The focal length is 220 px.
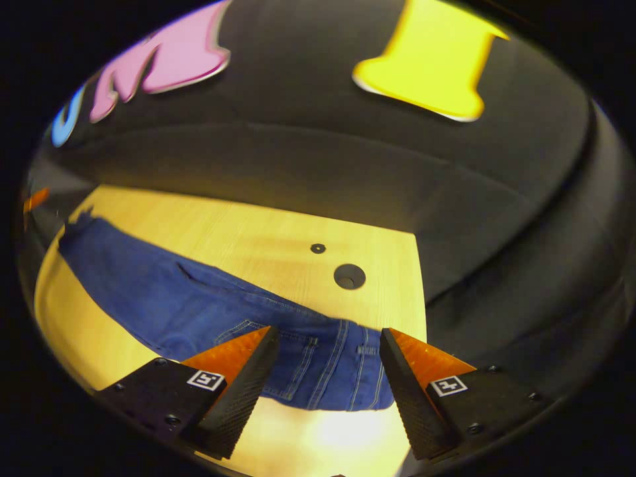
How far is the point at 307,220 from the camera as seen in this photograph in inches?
16.62

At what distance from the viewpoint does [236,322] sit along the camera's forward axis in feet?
0.82

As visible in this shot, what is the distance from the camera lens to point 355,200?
1.181 feet

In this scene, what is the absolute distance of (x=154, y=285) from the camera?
27.1cm

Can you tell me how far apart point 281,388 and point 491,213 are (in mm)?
471

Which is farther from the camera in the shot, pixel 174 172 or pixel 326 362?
pixel 174 172

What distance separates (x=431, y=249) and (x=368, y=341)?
0.30 metres

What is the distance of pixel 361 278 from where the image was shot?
0.34 meters

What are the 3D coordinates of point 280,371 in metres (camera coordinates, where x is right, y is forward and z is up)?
(-0.048, 0.207, -0.182)

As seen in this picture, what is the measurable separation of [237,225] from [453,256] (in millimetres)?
494

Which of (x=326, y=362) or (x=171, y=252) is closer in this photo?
(x=326, y=362)

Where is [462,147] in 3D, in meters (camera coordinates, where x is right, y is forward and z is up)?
(0.192, 0.212, 0.142)

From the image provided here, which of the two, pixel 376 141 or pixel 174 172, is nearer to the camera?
pixel 376 141

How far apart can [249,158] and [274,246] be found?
0.582 feet

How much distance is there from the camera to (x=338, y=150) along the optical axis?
0.27 meters

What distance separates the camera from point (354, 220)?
0.42 m

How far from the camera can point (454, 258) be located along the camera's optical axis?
1.435 ft

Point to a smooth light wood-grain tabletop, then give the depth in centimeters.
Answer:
[275, 232], 39.7 centimeters
